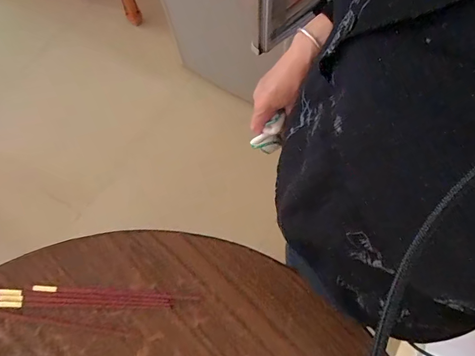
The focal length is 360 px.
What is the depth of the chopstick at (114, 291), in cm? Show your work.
Endpoints: (30, 289), (197, 297)
True size ~ 23.3 cm
Apparent size = sqrt((197 - 30)**2 + (297 - 289)**2) = 167 px
Distance = focal length * true size / apparent size = 360 * 23.3 / 167 = 50.2 cm
